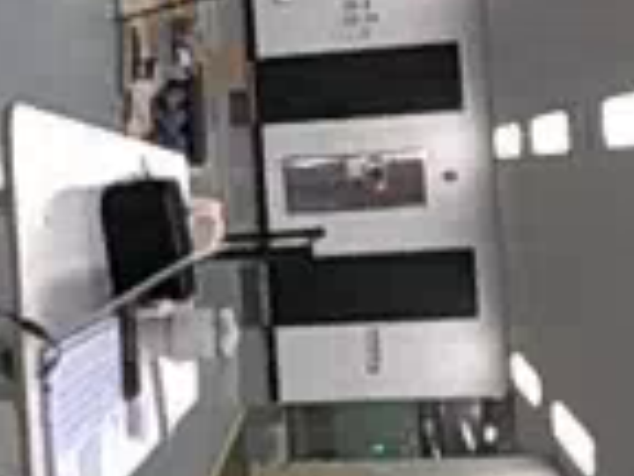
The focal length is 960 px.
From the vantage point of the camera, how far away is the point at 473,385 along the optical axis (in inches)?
378.71

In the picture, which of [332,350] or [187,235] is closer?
[187,235]

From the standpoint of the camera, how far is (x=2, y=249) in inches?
113.08

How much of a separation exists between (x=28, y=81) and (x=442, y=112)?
621.8 cm

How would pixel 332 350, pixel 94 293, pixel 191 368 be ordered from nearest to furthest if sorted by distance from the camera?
pixel 94 293, pixel 191 368, pixel 332 350

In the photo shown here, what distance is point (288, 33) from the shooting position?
887.9 centimetres

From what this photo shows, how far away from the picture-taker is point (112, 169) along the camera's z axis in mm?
1670

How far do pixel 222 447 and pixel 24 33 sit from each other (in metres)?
4.896

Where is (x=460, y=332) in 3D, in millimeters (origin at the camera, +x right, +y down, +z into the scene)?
(1337, 886, 9523)

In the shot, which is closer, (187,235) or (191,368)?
(187,235)

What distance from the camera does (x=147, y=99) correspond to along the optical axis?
4994 millimetres

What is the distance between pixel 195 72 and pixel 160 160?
4.114 metres

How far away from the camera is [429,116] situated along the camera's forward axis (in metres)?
9.109

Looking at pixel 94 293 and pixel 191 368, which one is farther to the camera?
pixel 191 368

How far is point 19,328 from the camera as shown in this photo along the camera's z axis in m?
1.183

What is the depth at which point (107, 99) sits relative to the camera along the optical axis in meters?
4.347

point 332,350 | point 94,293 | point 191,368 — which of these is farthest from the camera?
point 332,350

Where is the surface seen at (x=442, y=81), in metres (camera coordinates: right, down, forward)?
(1.155, -1.484, 9.045)

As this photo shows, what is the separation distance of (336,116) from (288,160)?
0.628m

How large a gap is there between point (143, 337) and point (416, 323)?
7.927 meters

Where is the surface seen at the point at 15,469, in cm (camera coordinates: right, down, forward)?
(-96.0, 73.1, 302.1)

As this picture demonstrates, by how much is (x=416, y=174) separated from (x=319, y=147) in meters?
0.950

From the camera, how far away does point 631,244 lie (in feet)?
18.782
